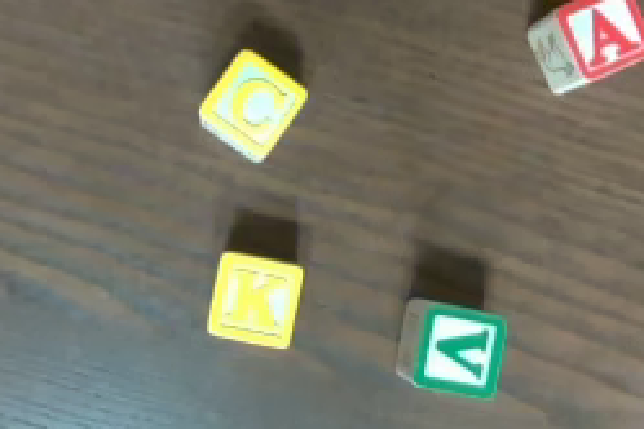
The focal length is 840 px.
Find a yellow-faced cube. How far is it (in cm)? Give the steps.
Pixel: (254, 102)
Edges: (227, 140), (278, 69)
Span in the image = sqrt((278 - 227)**2 + (140 - 69)**2) = 87 px
True span ~ 3.2 cm
Depth = focal length * true span / span in the image = 840 * 3.2 / 87 = 30.9 cm
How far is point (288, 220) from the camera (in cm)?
33.4
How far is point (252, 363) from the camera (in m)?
0.332
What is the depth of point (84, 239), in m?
0.333
